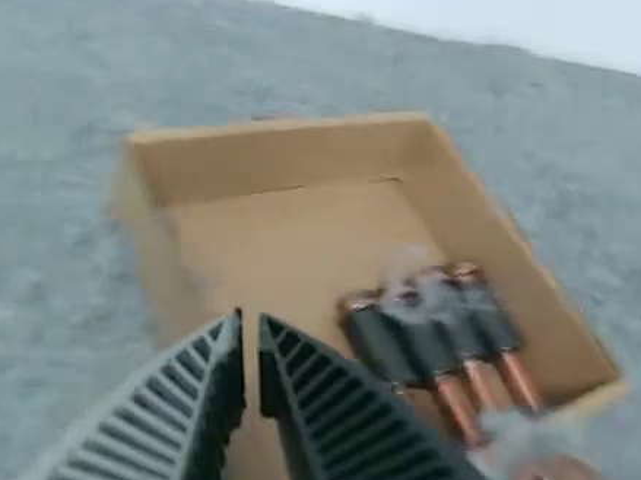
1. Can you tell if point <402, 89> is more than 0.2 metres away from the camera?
yes
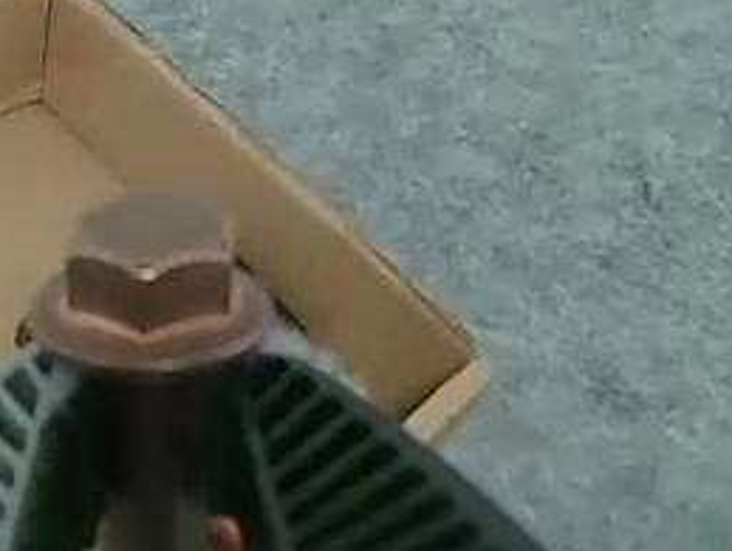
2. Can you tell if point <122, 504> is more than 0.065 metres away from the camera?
yes
